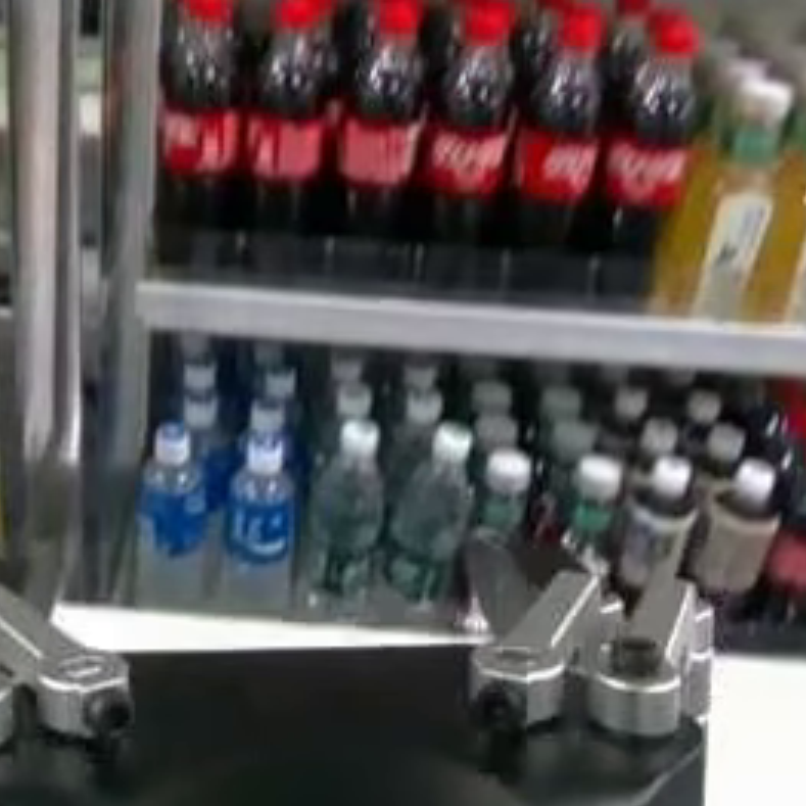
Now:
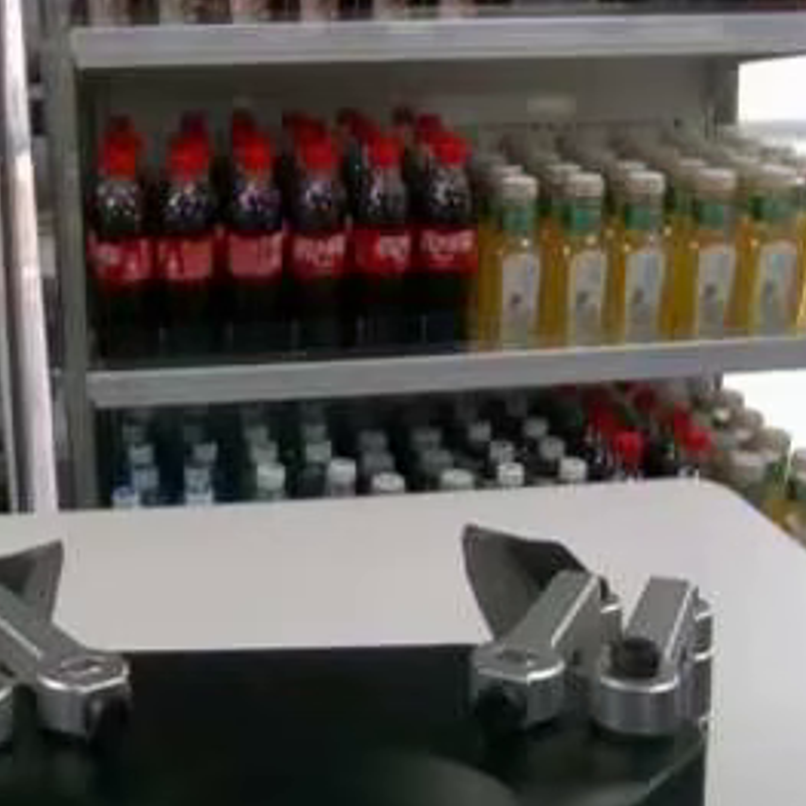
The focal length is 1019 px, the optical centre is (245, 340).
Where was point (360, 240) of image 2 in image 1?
[525, 147]
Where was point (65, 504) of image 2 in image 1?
[94, 442]
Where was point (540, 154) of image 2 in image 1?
[786, 49]
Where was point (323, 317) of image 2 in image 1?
[457, 244]
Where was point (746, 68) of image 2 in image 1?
out of view
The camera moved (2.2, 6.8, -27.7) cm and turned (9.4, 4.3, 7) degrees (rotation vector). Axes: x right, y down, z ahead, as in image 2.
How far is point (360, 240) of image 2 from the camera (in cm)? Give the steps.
Same point in image 1: (525, 147)
Lens distortion: small
Corrected for the turn = (525, 147) rotated by (-9.4, -4.3, -7) degrees = (425, 291)
Parallax in x = 425 - 360 = 65 px
Pixels from centre = 425 - 245 = 180 px
Depth = (focal length * move right - pixels from centre * move ahead) / parallax = (1019 * 2.2 - 180 * (-27.7)) / 65 = (2241.8 - (-4986)) / 65 = 7227.8 / 65 = 111.2 cm
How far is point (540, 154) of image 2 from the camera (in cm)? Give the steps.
Same point in image 1: (786, 49)
Lens distortion: small
Corrected for the turn = (786, 49) rotated by (-9.4, -4.3, -7) degrees = (648, 175)
Parallax in x = 648 - 540 = 108 px
Pixels from centre = 648 - 245 = 403 px
Depth = (focal length * move right - pixels from centre * move ahead) / parallax = (1019 * 2.2 - 403 * (-27.7)) / 108 = (2241.8 - (-11163.1)) / 108 = 13404.9 / 108 = 124.1 cm
